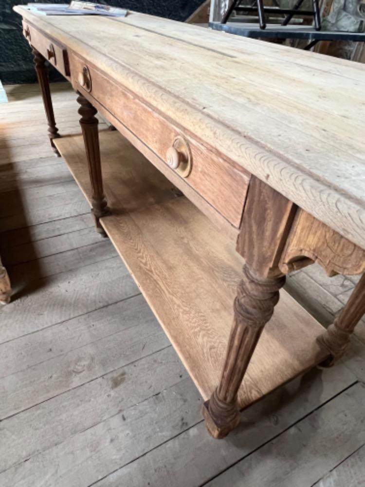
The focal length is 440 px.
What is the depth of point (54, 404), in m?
1.667
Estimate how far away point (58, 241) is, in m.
2.495
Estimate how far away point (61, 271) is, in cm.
227.6
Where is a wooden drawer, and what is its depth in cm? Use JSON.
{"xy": [166, 137], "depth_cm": 120.6}
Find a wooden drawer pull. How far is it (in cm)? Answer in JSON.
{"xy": [179, 157], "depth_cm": 114.8}
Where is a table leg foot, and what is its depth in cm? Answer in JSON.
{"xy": [241, 347], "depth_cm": 123.8}
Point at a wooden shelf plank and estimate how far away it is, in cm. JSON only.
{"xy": [191, 271], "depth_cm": 203.6}
